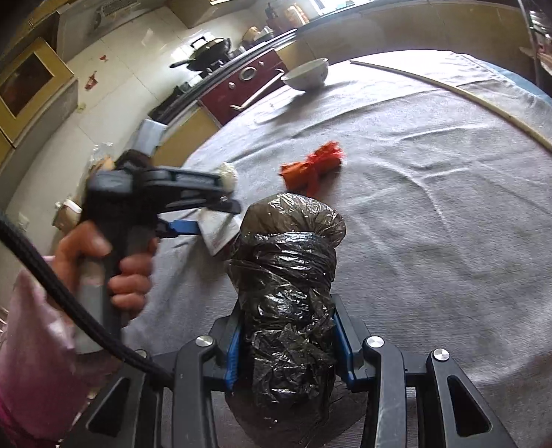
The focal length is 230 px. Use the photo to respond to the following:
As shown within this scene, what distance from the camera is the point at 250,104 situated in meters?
0.86

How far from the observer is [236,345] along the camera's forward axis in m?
0.08

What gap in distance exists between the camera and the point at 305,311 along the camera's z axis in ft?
0.27

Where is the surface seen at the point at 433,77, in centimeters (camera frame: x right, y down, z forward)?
(25.5, -25.2, 25.0)

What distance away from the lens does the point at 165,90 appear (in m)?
1.11

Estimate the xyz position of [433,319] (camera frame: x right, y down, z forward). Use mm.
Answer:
(93, 55, 102)

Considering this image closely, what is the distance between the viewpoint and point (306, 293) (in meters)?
0.09

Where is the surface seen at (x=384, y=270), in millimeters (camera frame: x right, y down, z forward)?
(74, 31, 141)

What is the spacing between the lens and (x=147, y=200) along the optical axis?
16.1 cm

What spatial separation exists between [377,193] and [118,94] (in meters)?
1.41

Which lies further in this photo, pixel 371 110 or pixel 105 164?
pixel 105 164

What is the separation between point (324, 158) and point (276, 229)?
5.53 inches

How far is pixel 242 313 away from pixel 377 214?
0.13 meters

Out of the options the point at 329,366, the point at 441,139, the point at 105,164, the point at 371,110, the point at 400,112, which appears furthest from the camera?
the point at 105,164

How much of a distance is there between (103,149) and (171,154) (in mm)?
461

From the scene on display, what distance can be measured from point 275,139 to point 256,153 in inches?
1.63

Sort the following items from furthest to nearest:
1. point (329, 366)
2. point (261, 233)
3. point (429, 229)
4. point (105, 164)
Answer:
1. point (105, 164)
2. point (429, 229)
3. point (261, 233)
4. point (329, 366)

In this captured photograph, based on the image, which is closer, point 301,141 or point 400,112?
point 400,112

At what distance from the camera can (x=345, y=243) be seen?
0.17 metres

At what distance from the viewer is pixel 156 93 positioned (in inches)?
42.32

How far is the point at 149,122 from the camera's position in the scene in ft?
0.61

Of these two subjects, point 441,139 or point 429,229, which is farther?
point 441,139

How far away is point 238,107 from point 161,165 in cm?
38.9
